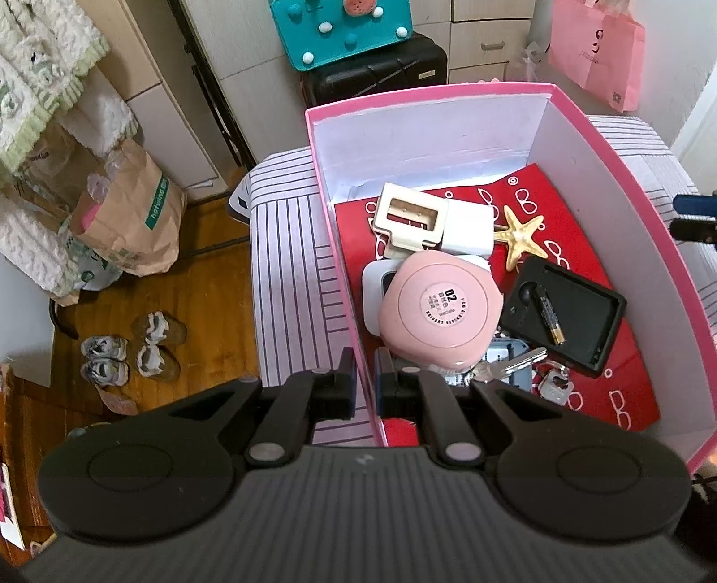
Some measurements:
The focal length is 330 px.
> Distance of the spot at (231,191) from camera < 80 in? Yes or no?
yes
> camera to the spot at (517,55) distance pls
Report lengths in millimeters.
914 mm
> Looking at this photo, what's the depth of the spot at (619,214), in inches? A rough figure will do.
7 in
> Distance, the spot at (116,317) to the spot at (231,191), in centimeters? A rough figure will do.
68 cm
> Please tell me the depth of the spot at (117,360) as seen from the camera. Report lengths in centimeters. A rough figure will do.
91 cm
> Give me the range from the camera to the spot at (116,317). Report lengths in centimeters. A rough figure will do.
102 cm
